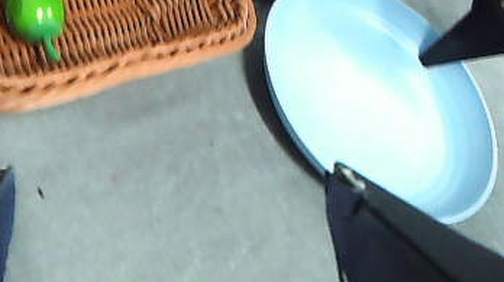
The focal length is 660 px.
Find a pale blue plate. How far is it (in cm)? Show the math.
Pixel: (357, 97)
Edges: (266, 43), (494, 140)
Size in the image = √((494 - 266)² + (140 - 43)²) = 248 px
Actual size ≈ 19.0 cm
Distance from the camera = focal length × actual size / size in the image = 660 × 19.0 / 248 = 50.6 cm
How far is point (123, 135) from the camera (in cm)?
38.1
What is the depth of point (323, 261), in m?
0.40
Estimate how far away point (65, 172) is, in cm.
35.3
